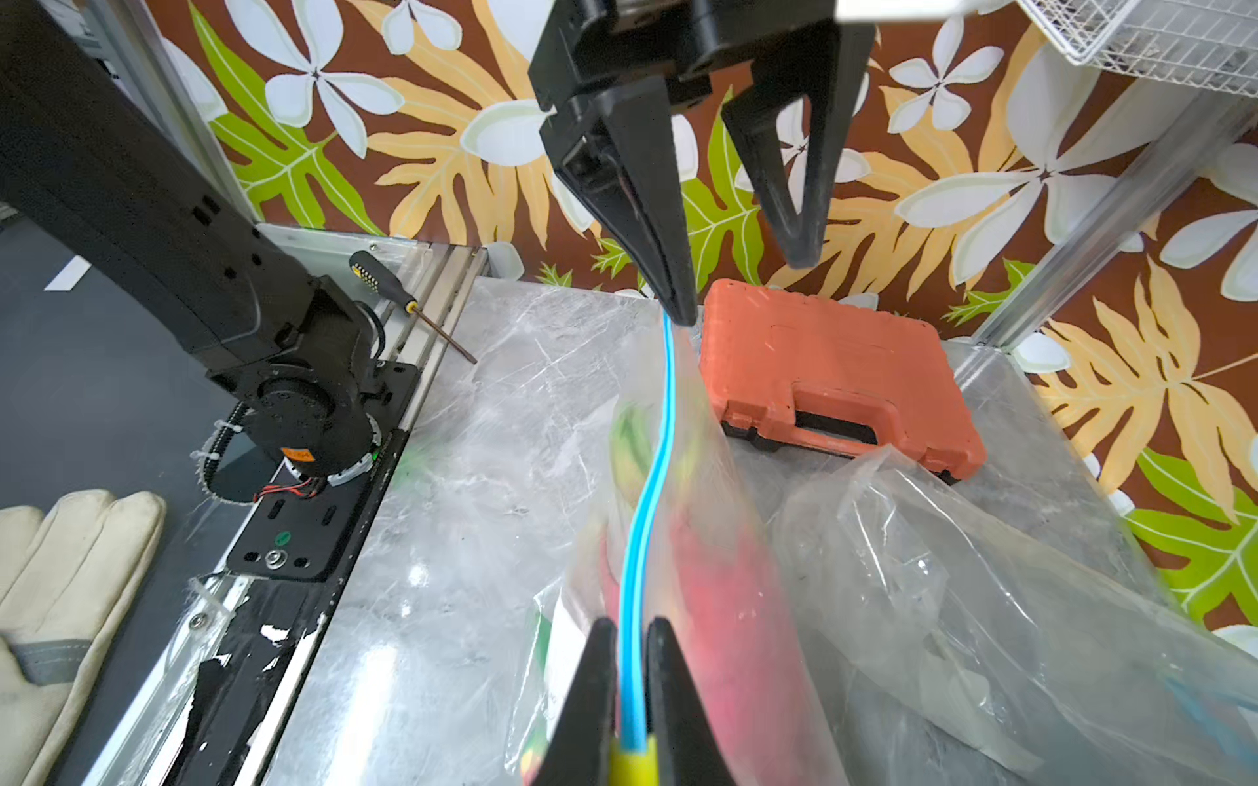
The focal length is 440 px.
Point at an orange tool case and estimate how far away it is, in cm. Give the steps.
Location: (823, 374)
Edges: (701, 355), (965, 406)
Size in the image = √((965 - 701)² + (406 - 355)²) = 269 px
True size ≈ 26.6 cm
Distance = focal length × true size / size in the image = 440 × 26.6 / 269 = 43.5 cm
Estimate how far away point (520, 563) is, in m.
0.352
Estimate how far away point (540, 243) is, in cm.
58.0
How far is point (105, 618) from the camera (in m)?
0.284
